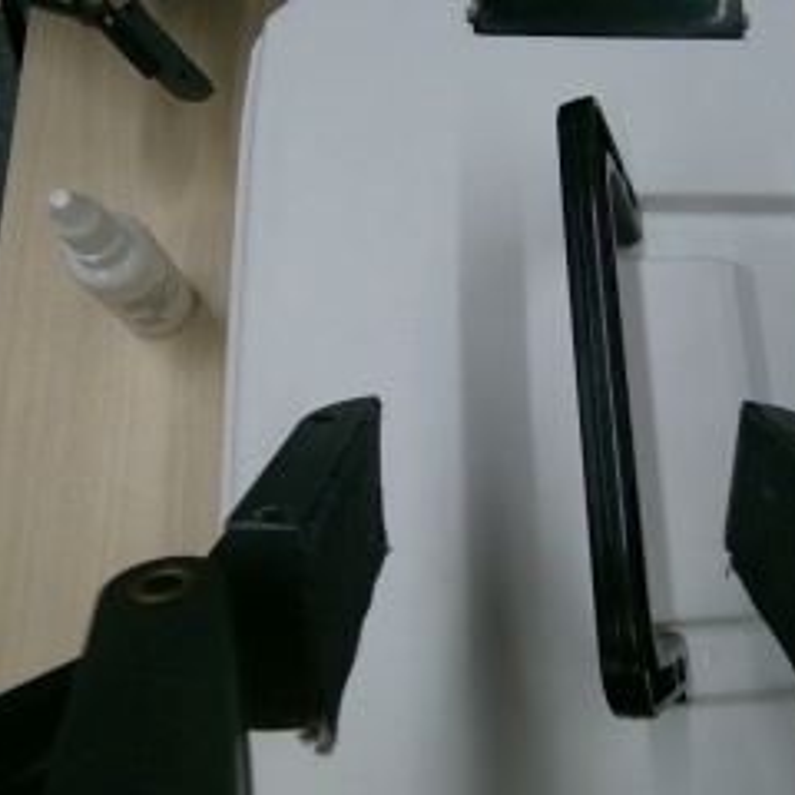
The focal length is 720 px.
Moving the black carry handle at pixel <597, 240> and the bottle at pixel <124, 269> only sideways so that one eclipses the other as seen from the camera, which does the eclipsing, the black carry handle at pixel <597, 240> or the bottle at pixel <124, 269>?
The black carry handle
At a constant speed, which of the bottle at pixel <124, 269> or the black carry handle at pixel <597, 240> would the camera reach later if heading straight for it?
The bottle
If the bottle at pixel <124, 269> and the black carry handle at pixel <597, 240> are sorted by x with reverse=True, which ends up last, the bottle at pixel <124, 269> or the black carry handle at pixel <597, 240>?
The bottle
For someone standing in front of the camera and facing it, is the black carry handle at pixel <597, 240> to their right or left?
Left
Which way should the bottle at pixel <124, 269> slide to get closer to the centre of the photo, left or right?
Right
